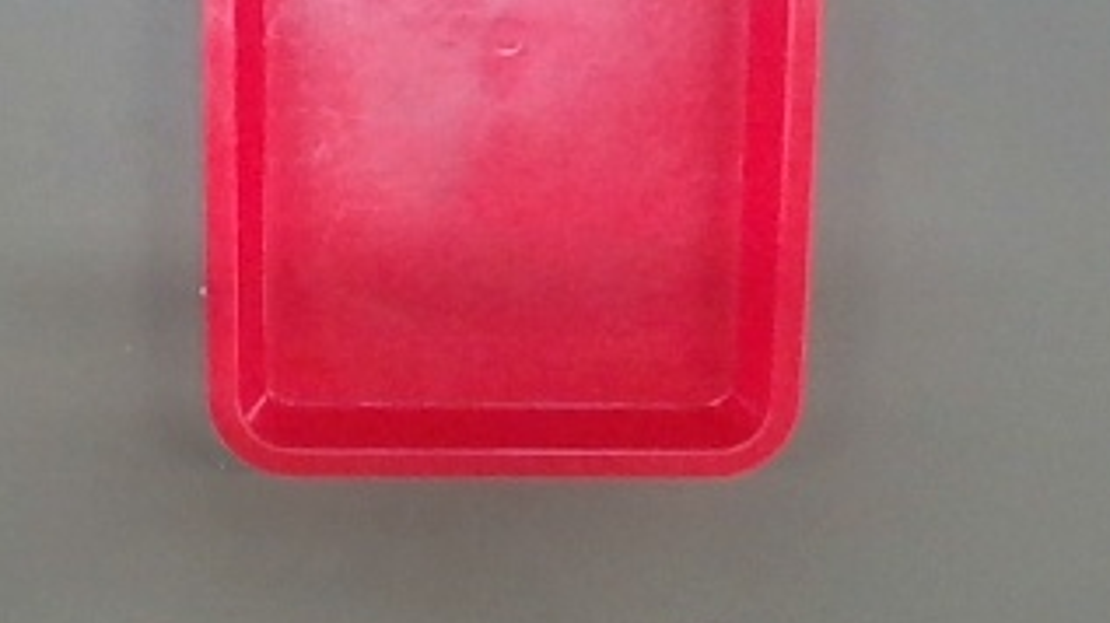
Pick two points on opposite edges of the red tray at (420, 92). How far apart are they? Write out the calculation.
Real size ≈ 25.9 cm
Opposite edges: (208, 92), (814, 92)
Size in the image = 814 - 208 = 606 px
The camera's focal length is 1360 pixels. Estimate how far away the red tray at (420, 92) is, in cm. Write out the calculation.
Depth = focal length * real size / size in the image = 1360 * 25.9 / 606 = 58.1 cm
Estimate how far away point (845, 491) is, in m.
0.632
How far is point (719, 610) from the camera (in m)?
0.640
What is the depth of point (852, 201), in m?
0.615
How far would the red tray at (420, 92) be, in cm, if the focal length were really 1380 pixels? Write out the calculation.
Depth = focal length * real size / size in the image = 1380 * 25.9 / 606 = 59.0 cm
